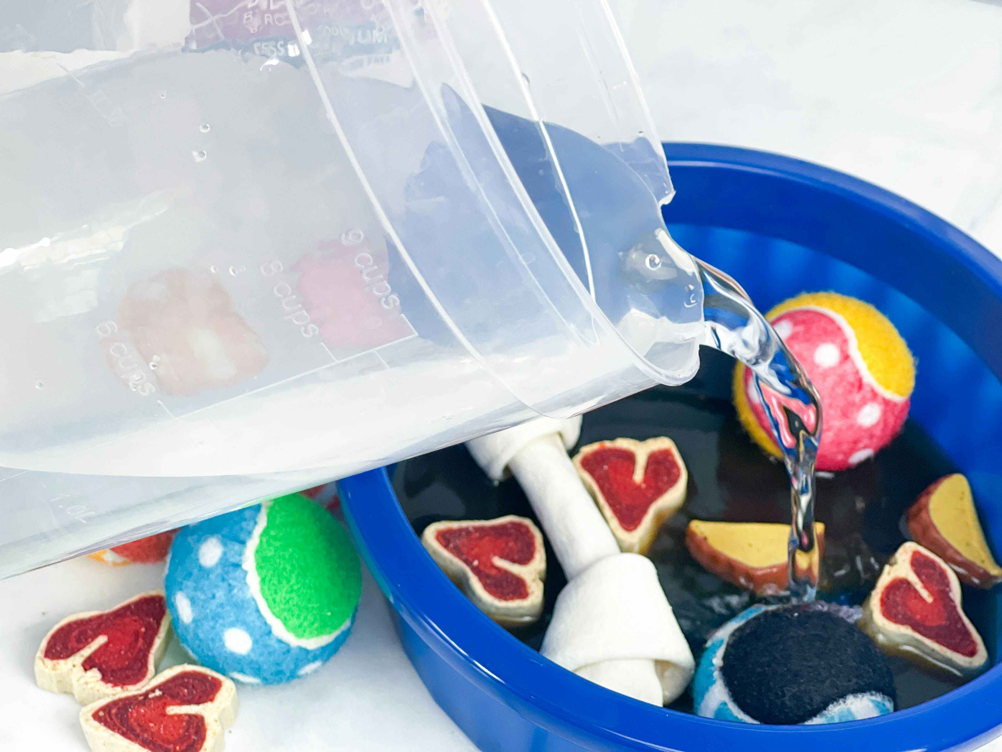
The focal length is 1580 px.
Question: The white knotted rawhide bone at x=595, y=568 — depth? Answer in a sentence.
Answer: That's 51.4 cm.

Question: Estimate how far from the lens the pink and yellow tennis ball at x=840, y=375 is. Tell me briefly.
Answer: Close to 56.3 cm.

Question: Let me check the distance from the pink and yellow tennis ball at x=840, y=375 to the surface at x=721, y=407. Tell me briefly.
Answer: Somewhere around 6.1 cm.

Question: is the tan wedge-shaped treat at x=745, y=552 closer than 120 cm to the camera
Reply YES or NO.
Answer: YES

